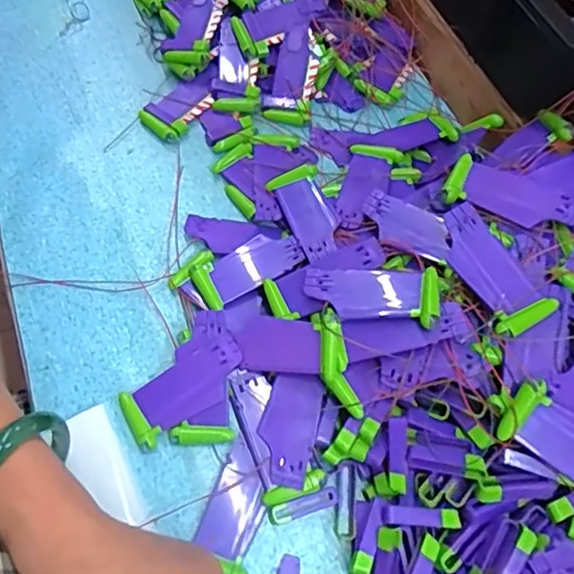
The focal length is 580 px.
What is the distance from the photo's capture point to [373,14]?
546 mm

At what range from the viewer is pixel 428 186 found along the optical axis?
0.464m

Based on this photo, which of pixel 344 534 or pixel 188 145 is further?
pixel 188 145

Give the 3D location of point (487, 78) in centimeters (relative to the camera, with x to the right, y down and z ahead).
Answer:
(16.9, -17.8, 49.4)

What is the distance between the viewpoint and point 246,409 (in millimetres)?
411

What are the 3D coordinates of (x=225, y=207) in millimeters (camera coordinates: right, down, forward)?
(-53, -68, 484)

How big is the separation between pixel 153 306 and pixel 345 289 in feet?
0.480

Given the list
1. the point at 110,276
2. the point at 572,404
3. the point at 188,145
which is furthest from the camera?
the point at 188,145

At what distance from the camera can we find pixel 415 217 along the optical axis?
1.442 feet

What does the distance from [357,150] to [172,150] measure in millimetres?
162

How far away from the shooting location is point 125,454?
402 millimetres

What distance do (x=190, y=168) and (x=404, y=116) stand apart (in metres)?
0.204

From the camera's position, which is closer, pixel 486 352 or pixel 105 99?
pixel 486 352

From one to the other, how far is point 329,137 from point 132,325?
241mm

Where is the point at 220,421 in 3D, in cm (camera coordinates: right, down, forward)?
(-4.7, 9.0, 40.8)

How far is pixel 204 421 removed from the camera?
1.332ft

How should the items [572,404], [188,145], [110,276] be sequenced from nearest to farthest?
1. [572,404]
2. [110,276]
3. [188,145]

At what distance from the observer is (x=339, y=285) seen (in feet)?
1.368

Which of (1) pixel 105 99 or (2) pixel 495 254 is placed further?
(1) pixel 105 99

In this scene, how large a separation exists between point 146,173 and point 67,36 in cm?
18.9

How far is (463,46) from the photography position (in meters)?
0.505

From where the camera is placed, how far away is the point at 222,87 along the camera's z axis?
20.24 inches

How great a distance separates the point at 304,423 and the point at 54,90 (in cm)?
37.2
